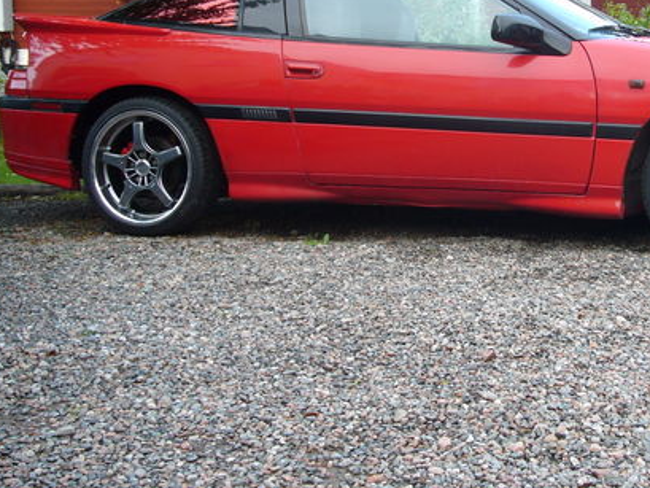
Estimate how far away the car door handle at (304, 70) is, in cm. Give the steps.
Opposite edges: (285, 68), (323, 71)
Physical size ~ 16.0 cm
Apparent size = sqrt((323 - 285)**2 + (71 - 68)**2) = 38 px
Focal length ~ 1230 px
Depth = focal length * physical size / apparent size = 1230 * 16.0 / 38 = 517.9 cm
